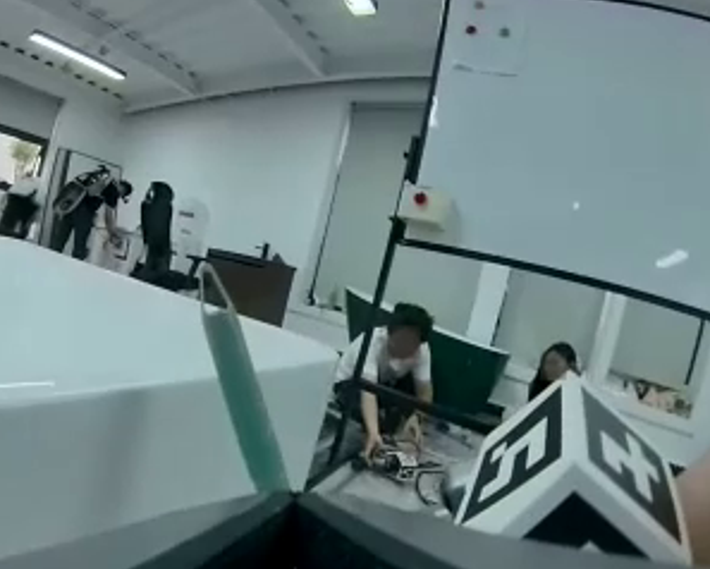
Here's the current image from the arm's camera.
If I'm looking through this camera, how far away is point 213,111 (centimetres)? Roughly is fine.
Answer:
roughly 374 centimetres
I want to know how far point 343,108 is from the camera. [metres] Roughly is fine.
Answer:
roughly 3.23 metres
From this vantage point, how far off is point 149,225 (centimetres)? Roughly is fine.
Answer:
roughly 225 centimetres
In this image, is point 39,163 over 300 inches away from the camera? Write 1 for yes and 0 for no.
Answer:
0
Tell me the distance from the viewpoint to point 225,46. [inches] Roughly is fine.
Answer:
roughly 121 inches
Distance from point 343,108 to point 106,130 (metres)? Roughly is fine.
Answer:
roughly 3.51 metres
